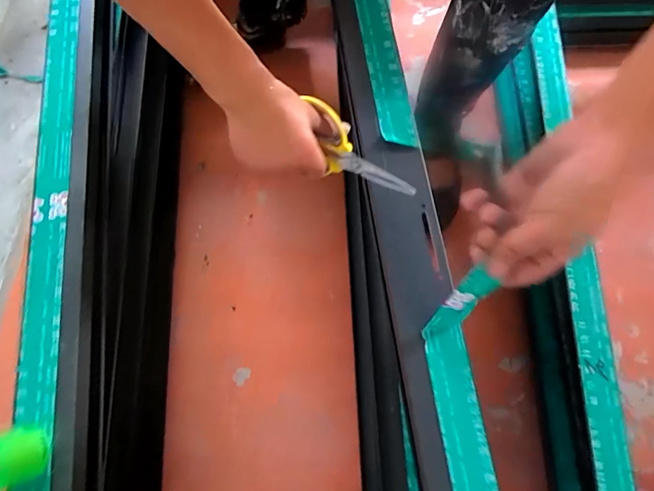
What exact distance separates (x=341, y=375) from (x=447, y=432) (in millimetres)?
320

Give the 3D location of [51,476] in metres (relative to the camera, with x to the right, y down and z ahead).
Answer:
(-0.271, 0.226, 0.386)

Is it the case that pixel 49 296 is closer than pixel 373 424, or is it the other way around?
pixel 49 296

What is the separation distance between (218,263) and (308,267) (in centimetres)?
17.8

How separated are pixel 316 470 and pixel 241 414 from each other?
0.507 feet

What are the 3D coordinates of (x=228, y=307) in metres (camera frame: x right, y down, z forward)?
(-0.189, 0.118, 0.752)

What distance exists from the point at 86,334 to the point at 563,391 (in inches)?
26.82

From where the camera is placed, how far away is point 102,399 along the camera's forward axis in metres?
0.467

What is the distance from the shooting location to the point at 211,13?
311 millimetres

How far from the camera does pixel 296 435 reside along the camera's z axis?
2.269ft

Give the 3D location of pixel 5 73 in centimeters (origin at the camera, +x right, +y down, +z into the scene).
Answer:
(-78.3, -41.7, 89.6)

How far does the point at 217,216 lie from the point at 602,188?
67.3 centimetres

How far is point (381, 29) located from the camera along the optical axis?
0.524 m

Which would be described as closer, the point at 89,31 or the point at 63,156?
the point at 63,156

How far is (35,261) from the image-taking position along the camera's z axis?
44.2cm

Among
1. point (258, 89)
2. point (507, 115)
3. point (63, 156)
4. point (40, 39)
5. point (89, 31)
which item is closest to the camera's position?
point (258, 89)

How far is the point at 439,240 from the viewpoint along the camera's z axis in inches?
17.83

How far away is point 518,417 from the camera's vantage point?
71.4cm

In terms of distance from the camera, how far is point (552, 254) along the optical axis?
0.958 feet

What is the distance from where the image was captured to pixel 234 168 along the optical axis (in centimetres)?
81.1

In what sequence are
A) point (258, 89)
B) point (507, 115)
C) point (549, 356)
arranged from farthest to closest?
point (507, 115) > point (549, 356) > point (258, 89)

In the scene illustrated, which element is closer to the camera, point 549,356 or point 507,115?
point 549,356

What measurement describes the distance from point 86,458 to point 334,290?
45.5 cm
